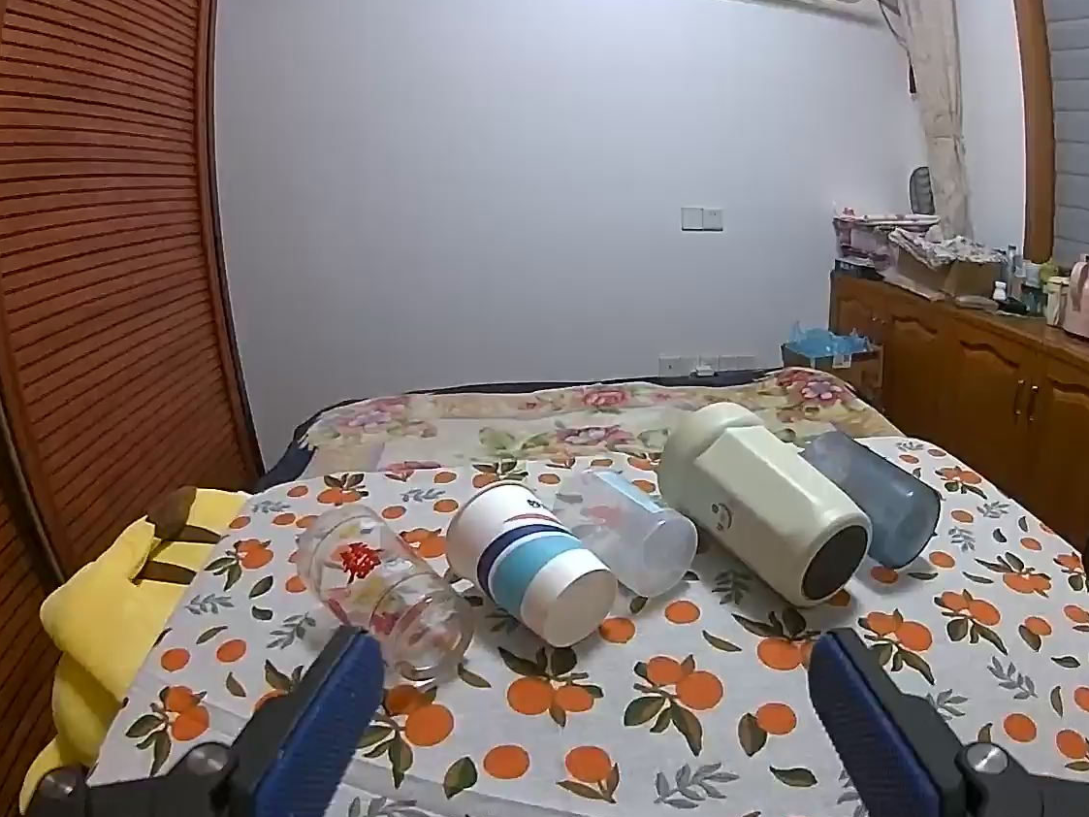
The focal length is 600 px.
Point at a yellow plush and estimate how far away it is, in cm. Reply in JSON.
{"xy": [110, 604], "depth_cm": 41.0}
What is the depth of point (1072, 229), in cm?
142.5
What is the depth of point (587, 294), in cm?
219.8
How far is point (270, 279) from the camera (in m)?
1.943
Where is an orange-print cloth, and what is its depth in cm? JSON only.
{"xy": [604, 799], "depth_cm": 22.8}
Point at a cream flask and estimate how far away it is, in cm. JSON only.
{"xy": [764, 507], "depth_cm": 33.4}
